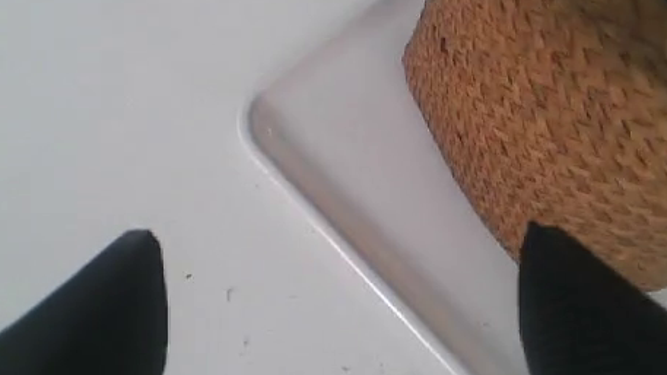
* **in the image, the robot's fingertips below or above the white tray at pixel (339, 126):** below
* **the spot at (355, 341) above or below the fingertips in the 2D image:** below
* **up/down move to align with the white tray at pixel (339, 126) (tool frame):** 9 centimeters down
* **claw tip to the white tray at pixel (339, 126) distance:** 28 centimeters
